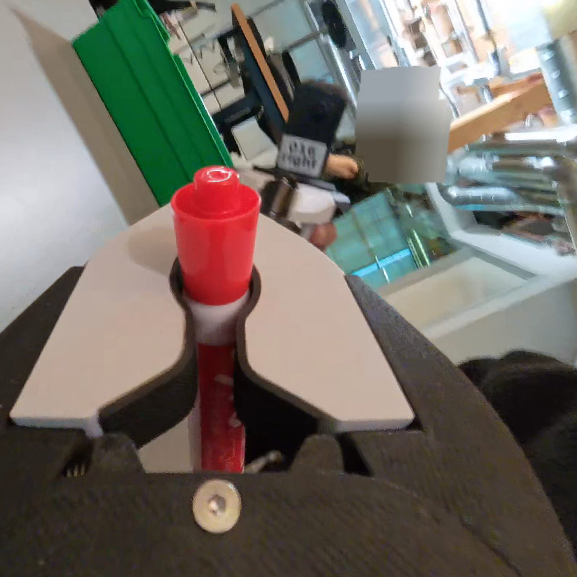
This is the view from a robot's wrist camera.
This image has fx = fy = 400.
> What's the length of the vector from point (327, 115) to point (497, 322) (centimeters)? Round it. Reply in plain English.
In the real scene, point (327, 115) and point (497, 322) are separated by 334 centimeters, point to point.
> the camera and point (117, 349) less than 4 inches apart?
yes
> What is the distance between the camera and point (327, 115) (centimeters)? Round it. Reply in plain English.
From the viewpoint of this photo, point (327, 115) is 33 centimeters away.
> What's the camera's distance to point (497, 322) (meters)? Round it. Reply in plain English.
From where the picture was taken, point (497, 322) is about 3.31 meters away.
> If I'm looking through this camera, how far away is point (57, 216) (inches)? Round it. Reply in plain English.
In camera coordinates, point (57, 216) has a depth of 9 inches.
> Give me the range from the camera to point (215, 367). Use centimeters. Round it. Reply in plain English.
Point (215, 367) is at a depth of 10 centimeters.
